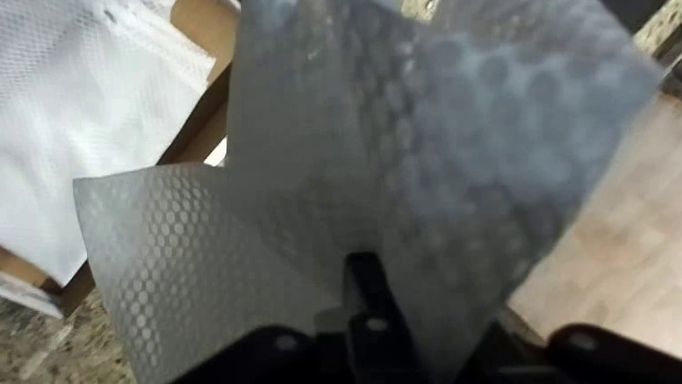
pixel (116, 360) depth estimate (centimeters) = 84.9
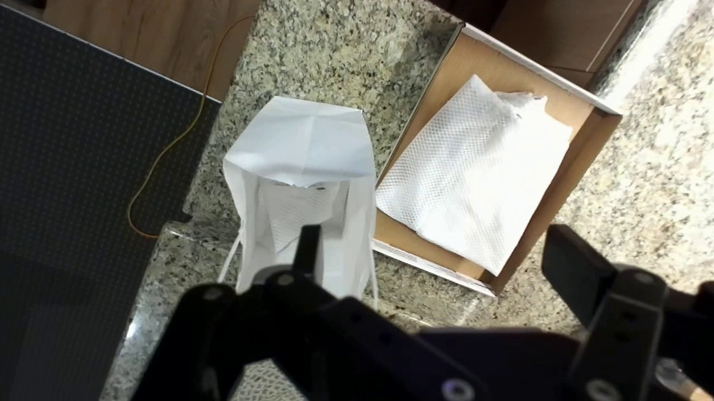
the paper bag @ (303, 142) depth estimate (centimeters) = 42.0
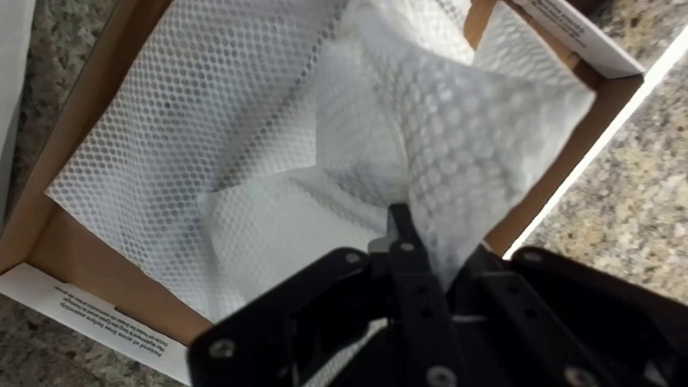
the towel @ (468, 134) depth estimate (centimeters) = 12.2
